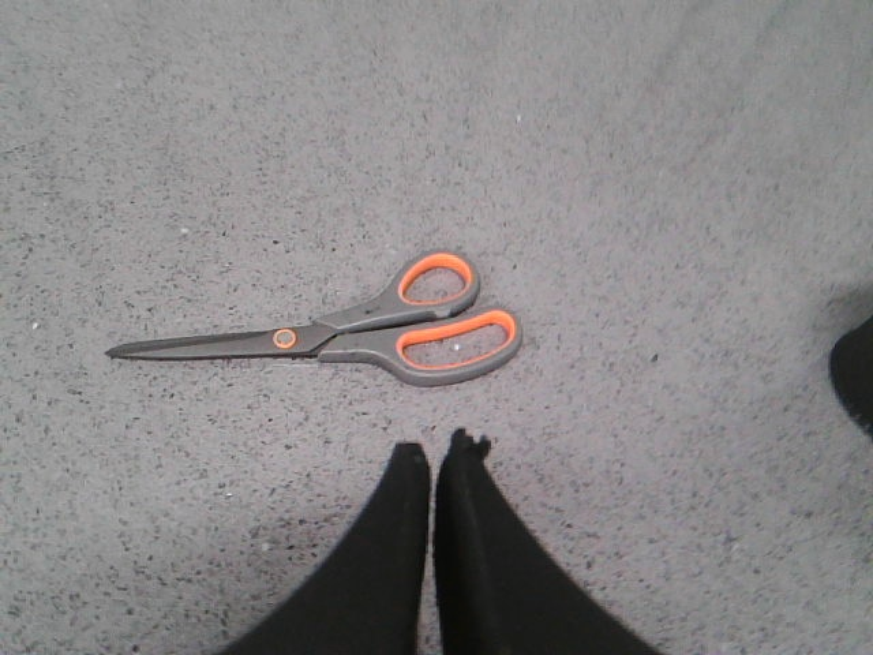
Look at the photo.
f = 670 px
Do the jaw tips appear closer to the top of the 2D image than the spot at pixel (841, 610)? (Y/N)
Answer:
Y.
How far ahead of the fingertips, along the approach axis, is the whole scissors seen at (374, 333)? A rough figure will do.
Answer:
About 21 cm.
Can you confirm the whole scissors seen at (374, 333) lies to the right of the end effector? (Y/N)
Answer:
N.
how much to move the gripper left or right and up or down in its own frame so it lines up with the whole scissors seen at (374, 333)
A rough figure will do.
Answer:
3 cm to the left; 6 cm down.
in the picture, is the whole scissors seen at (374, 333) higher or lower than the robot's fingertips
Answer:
Higher.
